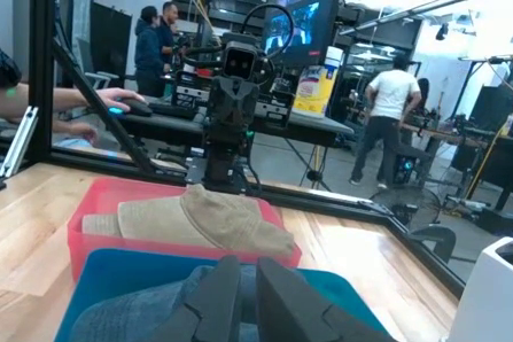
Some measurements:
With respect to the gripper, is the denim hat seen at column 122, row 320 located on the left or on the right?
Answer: The answer is left.
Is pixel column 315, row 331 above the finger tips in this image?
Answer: No.
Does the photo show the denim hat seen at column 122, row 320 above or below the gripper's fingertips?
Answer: In the photo, the denim hat seen at column 122, row 320 is below the gripper's fingertips.
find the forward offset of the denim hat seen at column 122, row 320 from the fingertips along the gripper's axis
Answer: 13.1 cm ahead.
